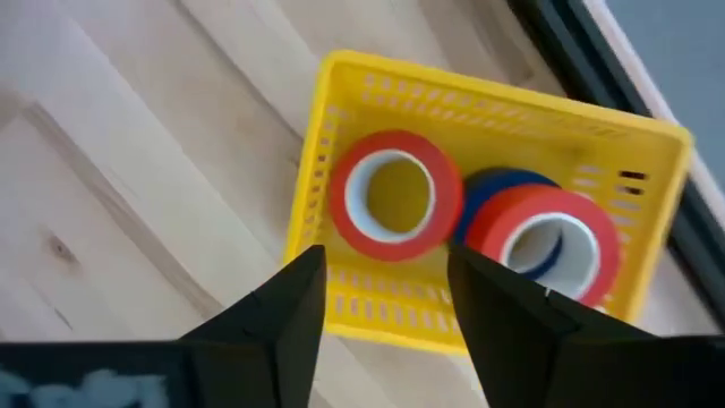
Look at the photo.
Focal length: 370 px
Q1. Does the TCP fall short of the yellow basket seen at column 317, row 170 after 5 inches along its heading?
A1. No

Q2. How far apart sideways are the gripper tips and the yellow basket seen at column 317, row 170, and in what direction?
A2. 1.2 inches to the left

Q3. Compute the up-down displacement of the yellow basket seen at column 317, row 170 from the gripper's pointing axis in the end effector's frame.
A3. 0.5 inches up

